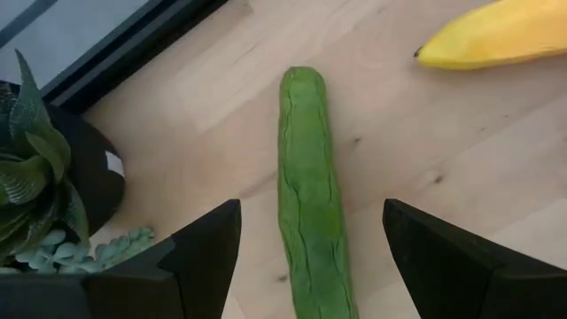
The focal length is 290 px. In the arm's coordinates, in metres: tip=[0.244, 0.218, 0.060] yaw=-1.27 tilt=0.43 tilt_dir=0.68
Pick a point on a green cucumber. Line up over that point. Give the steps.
Green cucumber: at (310, 204)
Spot straight below the gripper: (317, 203)
Offset right in the image ≈ -0.004 m
Offset up in the image ≈ -0.001 m
Image right, in the arm's axes = (cos(yaw), sin(yaw)) = (cos(-1.27), sin(-1.27)) = (0.296, -0.955)
Image up, in the arm's axes = (-sin(yaw), cos(yaw)) = (0.955, 0.296)
Move = offset right * image right + offset up * image up = -0.004 * (0.296, -0.955) + (-0.001) * (0.955, 0.296) = (-0.002, 0.004) m
Goal = tip + move = (0.244, 0.218) + (-0.002, 0.004) = (0.242, 0.222) m
Distance to move = sqrt((-0.002)^2 + 0.004^2) = 0.004 m
Lined up before the move (within 0.02 m)? 0.004 < 0.02, so yes
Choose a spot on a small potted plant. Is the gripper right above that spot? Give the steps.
Small potted plant: at (44, 178)
Spot straight below the gripper: (317, 203)
Offset right in the image ≈ -0.120 m
Offset up in the image ≈ 0.013 m
Image right, in the arm's axes = (cos(yaw), sin(yaw)) = (cos(-1.27), sin(-1.27)) = (0.296, -0.955)
Image up, in the arm's axes = (-sin(yaw), cos(yaw)) = (0.955, 0.296)
Move = offset right * image right + offset up * image up = -0.120 * (0.296, -0.955) + 0.013 * (0.955, 0.296) = (-0.023, 0.118) m
Goal = tip + move = (0.244, 0.218) + (-0.023, 0.118) = (0.221, 0.336) m
Distance to move = sqrt((-0.023)^2 + 0.118^2) = 0.120 m
Lined up (within 0.02 m)? 0.120 >= 0.02, so no
